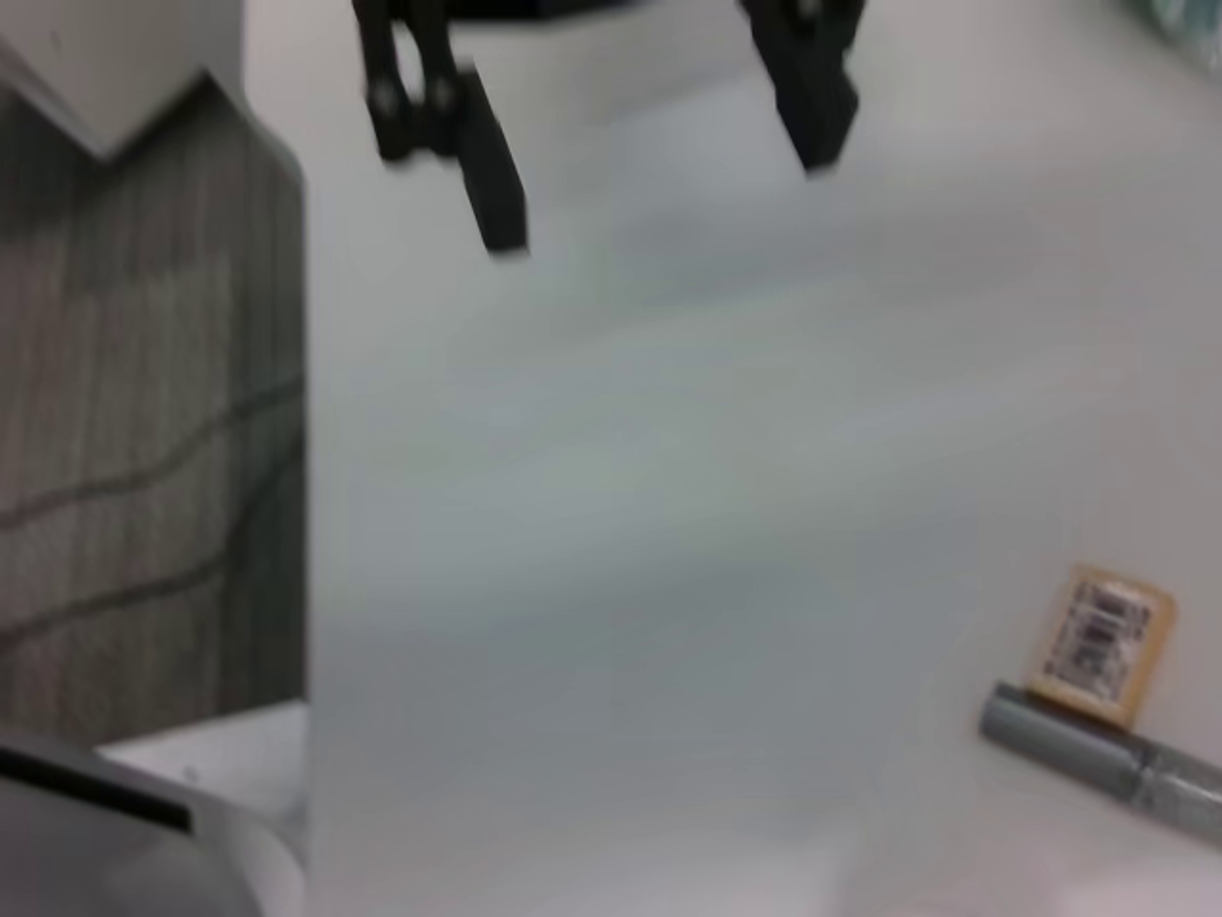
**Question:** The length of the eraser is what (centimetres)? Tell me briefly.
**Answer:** 3.4 cm.

